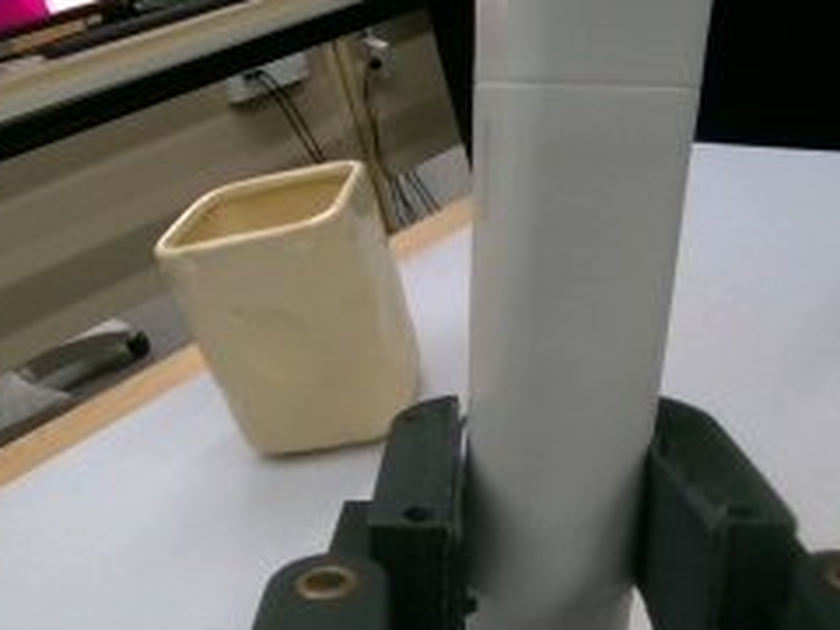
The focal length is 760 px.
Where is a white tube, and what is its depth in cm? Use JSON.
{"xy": [586, 57], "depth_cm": 7.3}
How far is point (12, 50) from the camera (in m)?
1.479
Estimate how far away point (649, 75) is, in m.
0.073
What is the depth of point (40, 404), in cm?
166.8
